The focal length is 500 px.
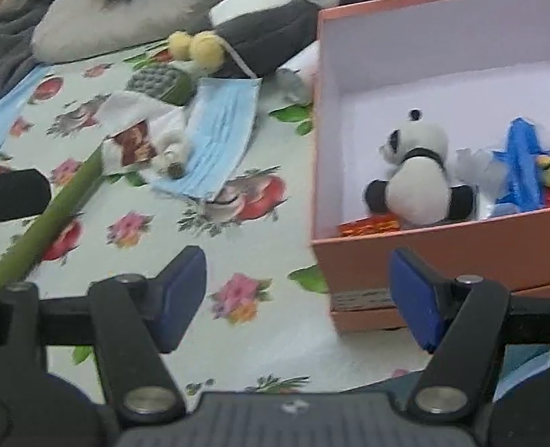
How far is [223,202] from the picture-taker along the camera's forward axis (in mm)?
549

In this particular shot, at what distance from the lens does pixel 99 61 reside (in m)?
0.860

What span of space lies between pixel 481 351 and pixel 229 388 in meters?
0.354

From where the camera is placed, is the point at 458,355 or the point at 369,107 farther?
the point at 369,107

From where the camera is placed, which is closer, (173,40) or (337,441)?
(337,441)

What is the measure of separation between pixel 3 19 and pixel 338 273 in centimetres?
122.9

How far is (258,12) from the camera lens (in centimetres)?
61.0

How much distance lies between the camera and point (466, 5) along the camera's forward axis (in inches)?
19.96

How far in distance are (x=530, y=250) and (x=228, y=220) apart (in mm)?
315

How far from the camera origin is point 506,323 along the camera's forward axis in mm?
83

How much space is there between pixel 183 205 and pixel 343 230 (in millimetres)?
203

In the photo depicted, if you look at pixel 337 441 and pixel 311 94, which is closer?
pixel 337 441

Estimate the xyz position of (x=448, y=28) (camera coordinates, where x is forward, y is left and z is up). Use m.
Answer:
(0.532, -0.207, 0.228)

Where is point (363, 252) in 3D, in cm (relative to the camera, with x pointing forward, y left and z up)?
(31.9, -5.7, -1.9)

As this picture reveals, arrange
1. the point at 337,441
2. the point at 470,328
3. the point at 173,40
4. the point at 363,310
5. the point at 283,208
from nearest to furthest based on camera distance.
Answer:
1. the point at 337,441
2. the point at 470,328
3. the point at 363,310
4. the point at 283,208
5. the point at 173,40

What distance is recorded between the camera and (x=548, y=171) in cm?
39.2

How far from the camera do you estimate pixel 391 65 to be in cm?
58.0

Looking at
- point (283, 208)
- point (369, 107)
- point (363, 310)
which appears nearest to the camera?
point (363, 310)

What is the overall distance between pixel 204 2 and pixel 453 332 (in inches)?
33.73

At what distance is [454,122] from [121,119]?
43.3cm

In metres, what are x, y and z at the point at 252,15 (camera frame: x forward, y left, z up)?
(0.609, 0.032, 0.270)

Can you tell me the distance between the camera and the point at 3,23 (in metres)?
1.095

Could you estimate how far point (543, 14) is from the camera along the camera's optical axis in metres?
0.495
